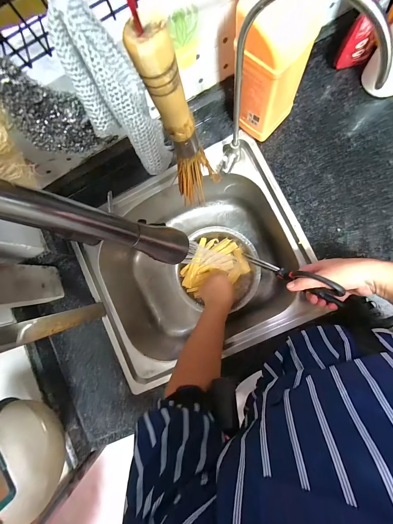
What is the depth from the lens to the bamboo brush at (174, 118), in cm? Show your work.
Edge pixels: (136, 8), (201, 201)
Actual size parallel to the image plane ≈ 22.5 cm
Size in pixels = √((201 - 136)² + (201 - 8)²) = 204 px
Focal length ≈ 230 px
Distance from the camera = focal length · actual size / size in pixels = 230 · 22.5 / 204 = 25.4 cm
